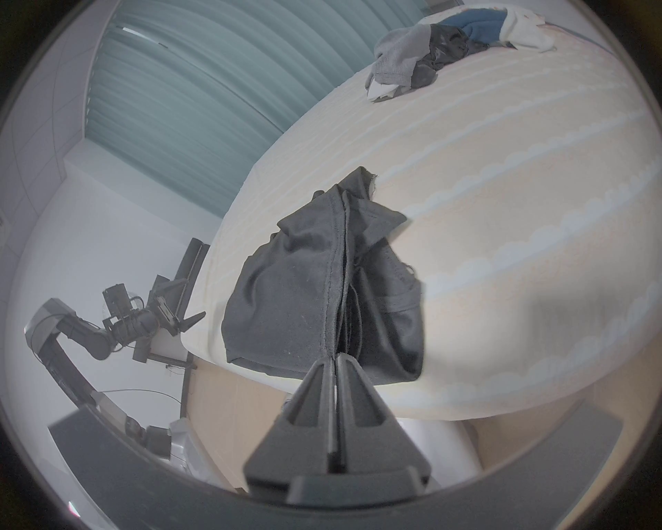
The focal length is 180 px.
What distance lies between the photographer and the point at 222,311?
37.3 centimetres

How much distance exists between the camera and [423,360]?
10.2 cm

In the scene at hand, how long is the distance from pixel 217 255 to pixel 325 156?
0.615 meters

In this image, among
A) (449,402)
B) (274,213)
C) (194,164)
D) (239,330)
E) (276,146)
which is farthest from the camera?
(194,164)

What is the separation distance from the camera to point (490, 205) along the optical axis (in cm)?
10.5

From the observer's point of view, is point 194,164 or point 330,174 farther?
point 194,164

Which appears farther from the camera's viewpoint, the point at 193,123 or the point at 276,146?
the point at 193,123

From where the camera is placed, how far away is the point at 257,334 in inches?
7.60

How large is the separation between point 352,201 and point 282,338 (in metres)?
0.155

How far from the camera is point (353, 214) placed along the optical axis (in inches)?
6.74

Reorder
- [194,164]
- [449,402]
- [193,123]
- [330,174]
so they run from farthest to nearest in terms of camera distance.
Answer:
[194,164] → [193,123] → [330,174] → [449,402]

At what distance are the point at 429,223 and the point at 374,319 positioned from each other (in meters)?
0.092

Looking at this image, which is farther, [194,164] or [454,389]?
[194,164]

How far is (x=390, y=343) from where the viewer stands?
0.362ft

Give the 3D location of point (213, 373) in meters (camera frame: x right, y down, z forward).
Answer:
(-1.126, 1.033, 1.366)

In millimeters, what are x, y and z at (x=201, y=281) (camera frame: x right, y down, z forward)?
(-607, 73, 729)

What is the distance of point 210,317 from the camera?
0.429 m

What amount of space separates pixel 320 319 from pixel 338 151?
1.043 ft

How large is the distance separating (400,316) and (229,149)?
2.096 metres

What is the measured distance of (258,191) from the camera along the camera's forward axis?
642mm

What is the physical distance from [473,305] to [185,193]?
288.8 cm

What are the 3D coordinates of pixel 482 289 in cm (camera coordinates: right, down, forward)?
(9.7, 1.5, 9.3)

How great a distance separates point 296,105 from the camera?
1148 millimetres
